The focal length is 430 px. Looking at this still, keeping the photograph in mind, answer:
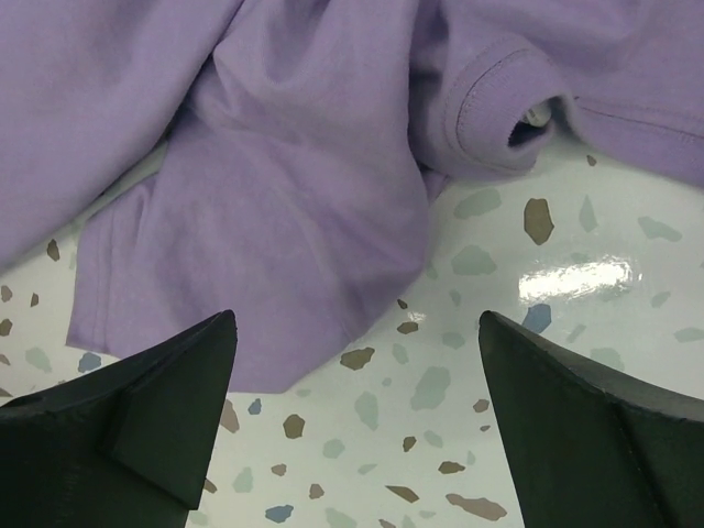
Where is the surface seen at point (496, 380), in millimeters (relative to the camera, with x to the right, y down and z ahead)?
(41, 33, 132)

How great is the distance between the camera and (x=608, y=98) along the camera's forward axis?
0.17 meters

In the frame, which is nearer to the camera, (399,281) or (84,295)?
(399,281)

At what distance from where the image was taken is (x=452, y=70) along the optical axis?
0.450 ft

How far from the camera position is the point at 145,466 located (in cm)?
8.7

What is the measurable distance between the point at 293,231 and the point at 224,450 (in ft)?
0.46

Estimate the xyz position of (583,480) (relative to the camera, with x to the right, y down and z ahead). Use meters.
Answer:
(0.042, 0.040, 0.081)

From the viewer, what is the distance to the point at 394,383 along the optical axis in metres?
0.22

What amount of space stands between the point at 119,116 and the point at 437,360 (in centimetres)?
18.4

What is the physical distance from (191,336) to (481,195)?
0.444ft

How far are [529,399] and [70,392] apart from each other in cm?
9.9

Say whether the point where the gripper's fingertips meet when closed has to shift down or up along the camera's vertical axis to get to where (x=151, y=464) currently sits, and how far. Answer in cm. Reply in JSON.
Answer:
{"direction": "down", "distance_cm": 2.2}

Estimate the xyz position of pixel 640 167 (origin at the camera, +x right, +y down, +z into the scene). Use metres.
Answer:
(0.116, -0.043, 0.177)

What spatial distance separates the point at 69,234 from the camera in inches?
9.52

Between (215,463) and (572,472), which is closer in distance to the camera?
(572,472)

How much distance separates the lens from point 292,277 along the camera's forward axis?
0.722ft

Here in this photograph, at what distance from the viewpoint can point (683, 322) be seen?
0.19 meters

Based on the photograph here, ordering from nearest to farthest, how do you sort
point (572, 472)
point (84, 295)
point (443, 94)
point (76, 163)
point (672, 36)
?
point (572, 472) → point (443, 94) → point (672, 36) → point (76, 163) → point (84, 295)

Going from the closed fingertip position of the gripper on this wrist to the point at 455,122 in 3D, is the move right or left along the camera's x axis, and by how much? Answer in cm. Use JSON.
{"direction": "right", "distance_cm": 3.2}

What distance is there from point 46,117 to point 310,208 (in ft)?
0.42

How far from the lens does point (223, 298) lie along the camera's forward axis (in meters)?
0.23

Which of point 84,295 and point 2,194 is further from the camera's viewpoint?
point 84,295

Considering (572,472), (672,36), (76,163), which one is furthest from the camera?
(76,163)

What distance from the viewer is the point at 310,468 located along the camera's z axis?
24.3 cm

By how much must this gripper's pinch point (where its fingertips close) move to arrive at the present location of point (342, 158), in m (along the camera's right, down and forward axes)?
(-0.006, -0.064, 0.029)

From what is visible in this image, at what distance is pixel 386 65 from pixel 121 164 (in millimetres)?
140

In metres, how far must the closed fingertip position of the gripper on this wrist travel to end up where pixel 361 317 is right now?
0.06
